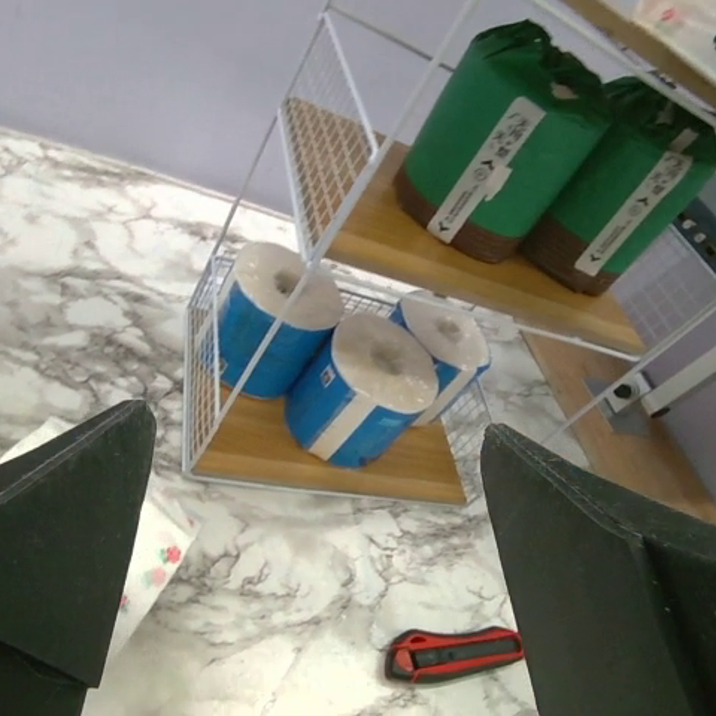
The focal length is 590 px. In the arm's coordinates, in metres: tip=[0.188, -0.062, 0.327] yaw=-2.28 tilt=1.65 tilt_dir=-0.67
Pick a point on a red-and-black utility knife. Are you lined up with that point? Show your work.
Red-and-black utility knife: at (422, 657)
Where the gripper would land if it went straight down: below the image
Offset right in the image ~ 0.239 m
Offset up in the image ~ 0.070 m
Image right, in the arm's axes = (cos(yaw), sin(yaw)) = (cos(-2.28), sin(-2.28)) = (-0.651, -0.759)
Image up, in the arm's axes = (-sin(yaw), cos(yaw)) = (0.759, -0.651)
Move = offset right * image right + offset up * image up = 0.239 * (-0.651, -0.759) + 0.070 * (0.759, -0.651) = (-0.102, -0.227) m
New position = tip + move = (0.188, -0.062) + (-0.102, -0.227) = (0.086, -0.289) m
Length of the move = sqrt((-0.102)**2 + (-0.227)**2) = 0.249 m
Lined up (within 0.02 m)? 0.249 >= 0.02, so no
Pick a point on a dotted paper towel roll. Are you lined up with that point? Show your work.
Dotted paper towel roll: at (263, 279)
Where the gripper would land if it went straight down: below the image
Offset right in the image ~ 0.038 m
Offset up in the image ~ 0.321 m
Image right, in the arm's axes = (cos(yaw), sin(yaw)) = (cos(-2.28), sin(-2.28)) = (-0.651, -0.759)
Image up, in the arm's axes = (-sin(yaw), cos(yaw)) = (0.759, -0.651)
Move = offset right * image right + offset up * image up = 0.038 * (-0.651, -0.759) + 0.321 * (0.759, -0.651) = (0.219, -0.238) m
New position = tip + move = (0.188, -0.062) + (0.219, -0.238) = (0.407, -0.300) m
Length of the move = sqrt(0.219**2 + (-0.238)**2) = 0.323 m
Lined up (within 0.02 m)? 0.323 >= 0.02, so no
